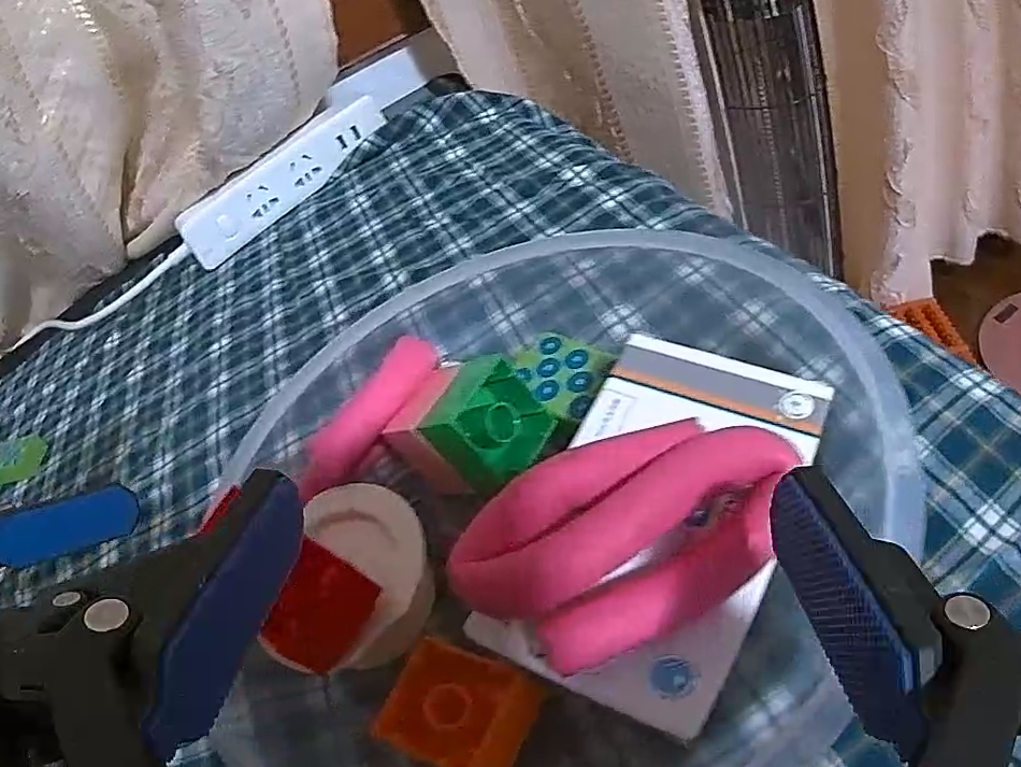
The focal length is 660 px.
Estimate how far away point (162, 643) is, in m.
0.06
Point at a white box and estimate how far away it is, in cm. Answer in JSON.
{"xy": [664, 683], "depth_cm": 12.8}
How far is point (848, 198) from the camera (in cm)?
84.0
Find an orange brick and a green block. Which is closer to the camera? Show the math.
Orange brick: at (461, 712), depth ≈ 13.7 cm
Green block: at (485, 426), depth ≈ 19.1 cm
Compare the depths: 13.7 < 19.1
Closer to the camera: orange brick
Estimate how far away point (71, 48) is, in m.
0.40
